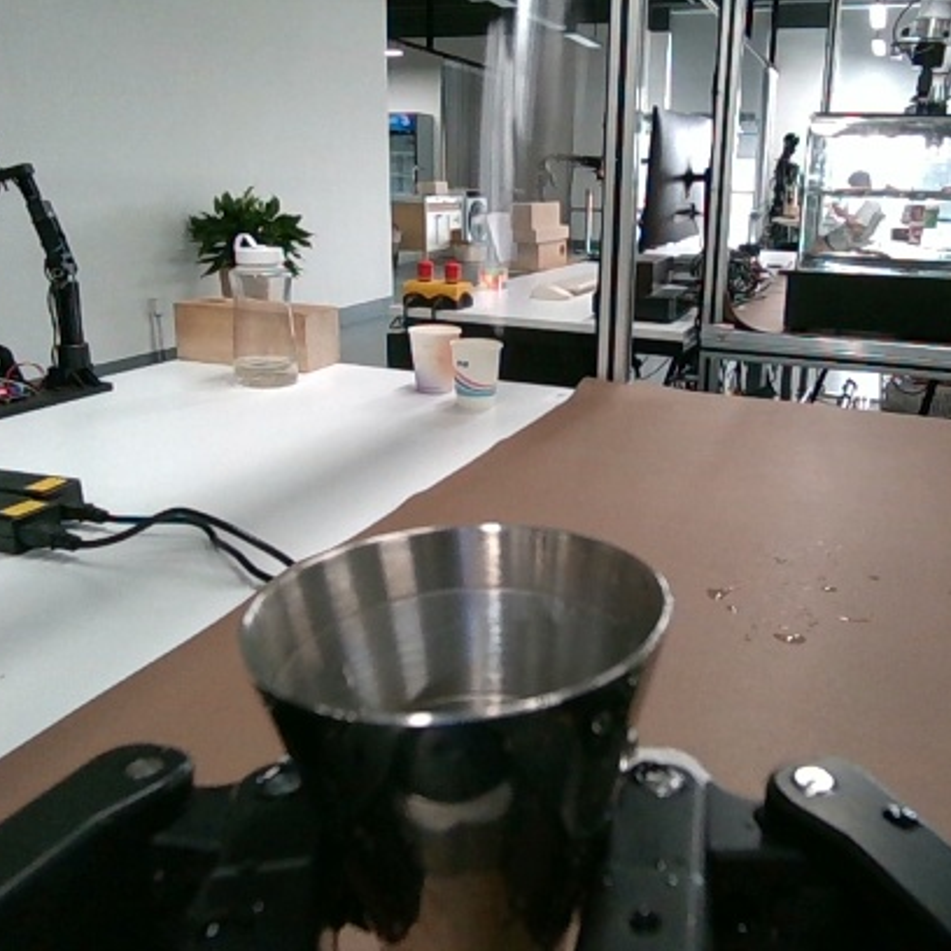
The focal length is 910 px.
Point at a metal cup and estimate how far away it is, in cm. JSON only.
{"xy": [448, 672], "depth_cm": 13.5}
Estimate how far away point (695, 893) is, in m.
0.09
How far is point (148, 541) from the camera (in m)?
0.74
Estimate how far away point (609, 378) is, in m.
1.31
